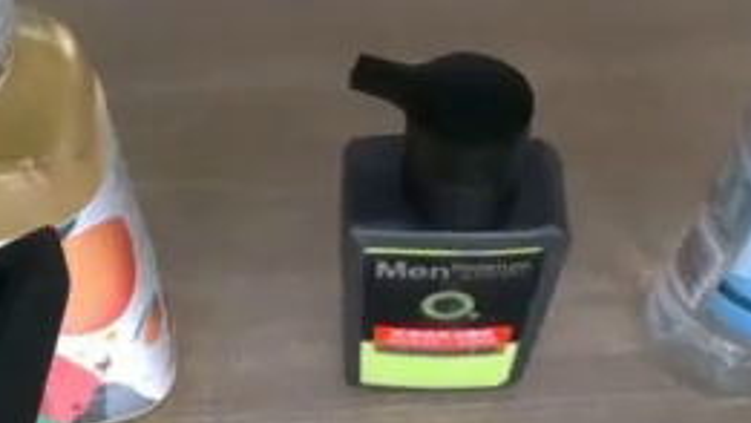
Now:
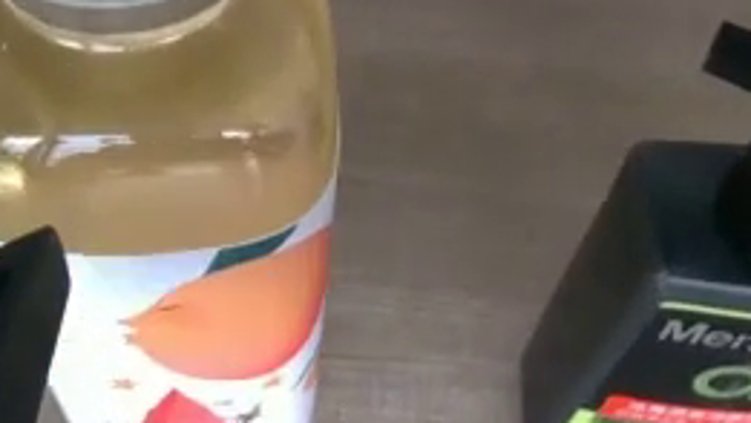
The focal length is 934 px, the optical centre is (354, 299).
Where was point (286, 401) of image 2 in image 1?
[131, 352]
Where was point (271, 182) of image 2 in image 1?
[56, 190]
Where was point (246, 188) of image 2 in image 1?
[39, 196]
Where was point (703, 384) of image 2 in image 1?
[430, 308]
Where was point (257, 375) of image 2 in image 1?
[94, 330]
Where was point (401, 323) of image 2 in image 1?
[252, 298]
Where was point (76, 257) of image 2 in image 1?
out of view
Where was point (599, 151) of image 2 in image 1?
hidden
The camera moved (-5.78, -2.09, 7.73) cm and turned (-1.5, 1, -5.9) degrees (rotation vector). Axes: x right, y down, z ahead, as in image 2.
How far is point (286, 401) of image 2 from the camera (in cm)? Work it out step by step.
In image 1: (131, 352)
Lens distortion: small
Without the rotation = (131, 352) rotated by (1.5, -1, 5.9) degrees = (111, 304)
Disparity in x = 111 - 286 = -175 px
Pixels from centre = 111 - 354 = -243 px
Depth = (focal length * move right - pixels from centre * move ahead) / disparity = (934 * (-5.78) - (-243) * 7.73) / (-175) = (-5398.52 - (-1878.39)) / (-175) = -3520.13 / (-175) = 20.1 cm
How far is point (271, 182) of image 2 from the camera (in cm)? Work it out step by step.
In image 1: (56, 190)
Lens distortion: small
Without the rotation = (56, 190) rotated by (1.5, -1, 5.9) degrees = (51, 133)
Disparity in x = 51 - 271 = -220 px
Pixels from centre = 51 - 354 = -303 px
Depth = (focal length * move right - pixels from centre * move ahead) / disparity = (934 * (-5.78) - (-303) * 7.73) / (-220) = (-5398.52 - (-2342.19)) / (-220) = -3056.33 / (-220) = 13.9 cm
